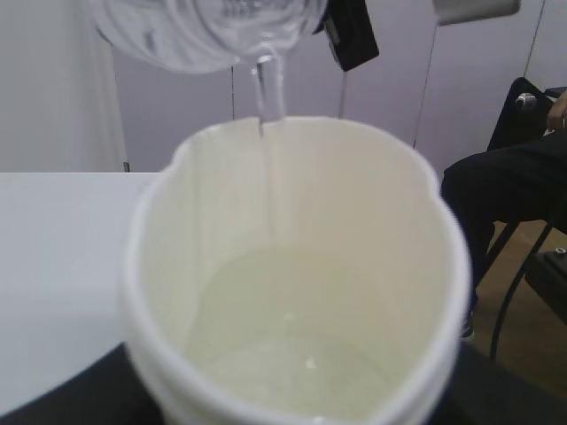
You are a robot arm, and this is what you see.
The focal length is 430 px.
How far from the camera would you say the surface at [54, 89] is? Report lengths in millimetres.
Around 968 mm.

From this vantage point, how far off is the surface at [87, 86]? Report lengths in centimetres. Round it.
I'd say 111 cm.

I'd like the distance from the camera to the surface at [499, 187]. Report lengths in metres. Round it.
The camera is 1.00 m from the surface at [499, 187].

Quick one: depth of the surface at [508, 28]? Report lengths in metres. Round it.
Estimated at 1.48 m.

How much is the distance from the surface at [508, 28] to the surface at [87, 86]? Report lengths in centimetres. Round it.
134 cm or so.

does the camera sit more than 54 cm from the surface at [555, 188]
Yes.

